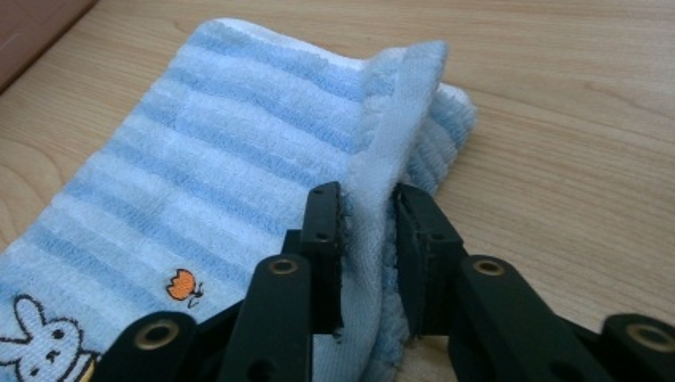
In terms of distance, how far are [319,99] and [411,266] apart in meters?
0.068

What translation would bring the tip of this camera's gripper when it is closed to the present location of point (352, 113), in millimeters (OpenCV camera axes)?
(-4, -32, 1)

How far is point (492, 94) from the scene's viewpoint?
0.428ft

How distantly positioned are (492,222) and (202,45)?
127 millimetres

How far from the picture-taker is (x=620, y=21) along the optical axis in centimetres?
13.5

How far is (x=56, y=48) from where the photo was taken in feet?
0.690

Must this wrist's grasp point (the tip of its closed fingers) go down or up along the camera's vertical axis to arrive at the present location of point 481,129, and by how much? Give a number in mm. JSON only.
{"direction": "up", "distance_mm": 28}

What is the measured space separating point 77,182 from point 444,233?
0.123 meters

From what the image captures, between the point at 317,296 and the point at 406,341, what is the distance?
0.104ft

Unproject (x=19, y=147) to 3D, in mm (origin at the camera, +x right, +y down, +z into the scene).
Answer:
(-158, -22, 172)

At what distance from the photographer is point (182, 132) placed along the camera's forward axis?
0.408 ft

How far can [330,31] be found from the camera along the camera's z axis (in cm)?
16.7

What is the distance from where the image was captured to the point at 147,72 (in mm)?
180

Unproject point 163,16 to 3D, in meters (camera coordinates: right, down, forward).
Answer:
(-0.103, -0.103, 0.203)

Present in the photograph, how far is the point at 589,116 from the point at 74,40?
27.3cm

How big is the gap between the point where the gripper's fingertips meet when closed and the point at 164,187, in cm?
6.6

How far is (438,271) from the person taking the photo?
6.7 centimetres

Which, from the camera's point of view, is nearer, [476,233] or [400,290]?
[400,290]

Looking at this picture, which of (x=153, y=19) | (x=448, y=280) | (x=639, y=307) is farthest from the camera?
(x=153, y=19)

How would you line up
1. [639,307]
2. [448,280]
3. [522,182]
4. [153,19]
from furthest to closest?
1. [153,19]
2. [522,182]
3. [639,307]
4. [448,280]

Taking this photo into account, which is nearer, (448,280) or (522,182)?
(448,280)

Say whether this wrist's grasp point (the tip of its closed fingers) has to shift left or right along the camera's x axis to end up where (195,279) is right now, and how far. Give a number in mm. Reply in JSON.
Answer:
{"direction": "left", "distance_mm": 49}

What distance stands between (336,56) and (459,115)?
51 mm

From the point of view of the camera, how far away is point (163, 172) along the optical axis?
11.7 cm

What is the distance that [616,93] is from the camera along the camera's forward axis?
4.75 inches

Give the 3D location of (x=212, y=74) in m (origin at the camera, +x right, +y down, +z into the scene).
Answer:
(-0.048, -0.045, 0.132)
